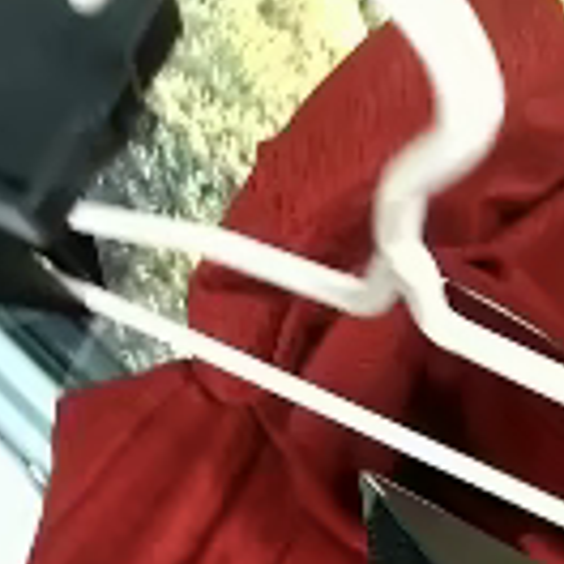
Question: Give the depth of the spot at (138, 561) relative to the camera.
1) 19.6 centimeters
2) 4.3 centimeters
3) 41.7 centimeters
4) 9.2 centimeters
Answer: 3

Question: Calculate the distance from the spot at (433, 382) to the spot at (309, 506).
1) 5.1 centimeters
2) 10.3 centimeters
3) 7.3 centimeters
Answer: 3

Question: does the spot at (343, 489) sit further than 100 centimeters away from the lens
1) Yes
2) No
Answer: 2

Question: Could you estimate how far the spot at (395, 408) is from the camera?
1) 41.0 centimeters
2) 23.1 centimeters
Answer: 1

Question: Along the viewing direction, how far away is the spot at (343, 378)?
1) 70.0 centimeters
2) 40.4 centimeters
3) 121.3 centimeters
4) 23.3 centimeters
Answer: 2

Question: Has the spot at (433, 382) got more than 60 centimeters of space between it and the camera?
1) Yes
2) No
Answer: 2

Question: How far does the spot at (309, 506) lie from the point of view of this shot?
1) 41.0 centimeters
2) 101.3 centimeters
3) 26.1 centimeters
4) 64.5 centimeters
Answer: 1

